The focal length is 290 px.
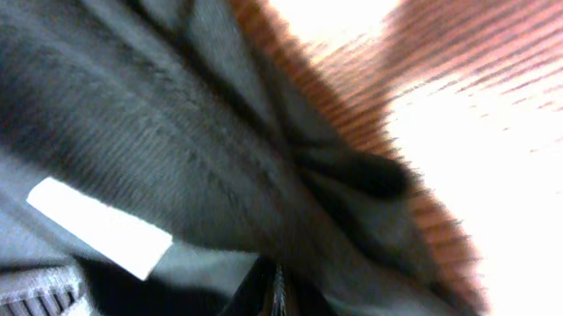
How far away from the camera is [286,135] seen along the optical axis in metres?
0.097

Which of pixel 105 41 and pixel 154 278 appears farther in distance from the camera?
pixel 154 278

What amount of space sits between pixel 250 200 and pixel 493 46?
80mm

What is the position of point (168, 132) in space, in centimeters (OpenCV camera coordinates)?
(-4.0, -0.9, 10.3)

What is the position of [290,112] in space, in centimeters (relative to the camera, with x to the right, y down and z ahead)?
(0.3, -1.4, 9.3)

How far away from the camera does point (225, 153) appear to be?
10.0 cm

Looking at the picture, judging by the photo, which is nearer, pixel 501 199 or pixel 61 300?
pixel 501 199

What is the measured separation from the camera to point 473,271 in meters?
0.108

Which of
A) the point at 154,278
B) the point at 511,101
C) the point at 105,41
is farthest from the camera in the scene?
the point at 154,278

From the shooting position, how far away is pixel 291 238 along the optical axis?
9.9 cm

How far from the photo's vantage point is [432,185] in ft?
0.302

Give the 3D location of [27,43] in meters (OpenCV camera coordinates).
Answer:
(-0.089, -0.040, 0.101)

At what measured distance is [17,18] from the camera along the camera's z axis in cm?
9.8

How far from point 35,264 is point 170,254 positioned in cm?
6.8

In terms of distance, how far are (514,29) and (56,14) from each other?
0.130 metres

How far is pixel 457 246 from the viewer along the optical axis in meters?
0.104

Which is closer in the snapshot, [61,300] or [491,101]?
[491,101]

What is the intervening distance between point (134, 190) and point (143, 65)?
4.9cm

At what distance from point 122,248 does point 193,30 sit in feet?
0.329

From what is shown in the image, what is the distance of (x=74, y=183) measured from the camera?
0.119m

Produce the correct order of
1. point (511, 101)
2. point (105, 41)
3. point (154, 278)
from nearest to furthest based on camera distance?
point (511, 101), point (105, 41), point (154, 278)

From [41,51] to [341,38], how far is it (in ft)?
0.340

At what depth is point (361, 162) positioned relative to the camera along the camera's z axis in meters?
0.095
